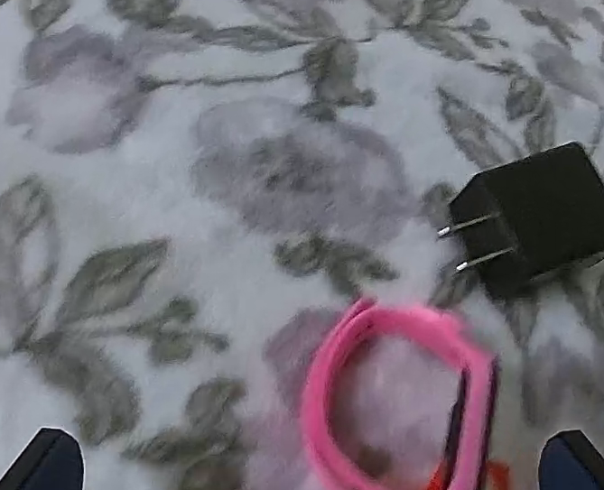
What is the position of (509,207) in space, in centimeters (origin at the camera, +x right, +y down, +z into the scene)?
(6.7, -1.3, 17.0)

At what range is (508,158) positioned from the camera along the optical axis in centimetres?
21.5

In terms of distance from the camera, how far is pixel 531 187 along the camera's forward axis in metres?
0.175

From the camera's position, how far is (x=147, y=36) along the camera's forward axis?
20.0 cm

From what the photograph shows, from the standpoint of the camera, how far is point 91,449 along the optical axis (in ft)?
0.444

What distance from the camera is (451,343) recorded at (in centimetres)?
14.7

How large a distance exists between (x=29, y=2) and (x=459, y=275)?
7.97 inches

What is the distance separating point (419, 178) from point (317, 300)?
0.064 m

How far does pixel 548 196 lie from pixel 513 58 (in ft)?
0.345

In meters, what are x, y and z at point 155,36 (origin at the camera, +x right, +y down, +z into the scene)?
(-0.057, -0.082, 0.201)

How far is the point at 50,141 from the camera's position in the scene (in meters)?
0.171

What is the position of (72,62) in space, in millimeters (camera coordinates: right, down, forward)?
(-85, -69, 187)

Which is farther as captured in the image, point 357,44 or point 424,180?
point 357,44

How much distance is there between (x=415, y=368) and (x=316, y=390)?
3.9cm

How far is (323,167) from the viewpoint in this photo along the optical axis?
0.191 m

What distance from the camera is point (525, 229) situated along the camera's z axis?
167mm

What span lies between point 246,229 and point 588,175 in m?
0.123

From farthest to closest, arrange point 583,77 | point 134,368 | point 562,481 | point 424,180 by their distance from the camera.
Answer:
1. point 583,77
2. point 424,180
3. point 134,368
4. point 562,481

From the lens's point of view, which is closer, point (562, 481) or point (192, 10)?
point (562, 481)

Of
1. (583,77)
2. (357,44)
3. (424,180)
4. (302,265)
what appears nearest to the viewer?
(302,265)

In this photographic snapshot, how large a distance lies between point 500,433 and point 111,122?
166 mm

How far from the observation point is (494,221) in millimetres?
171

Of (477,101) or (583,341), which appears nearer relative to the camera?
(583,341)
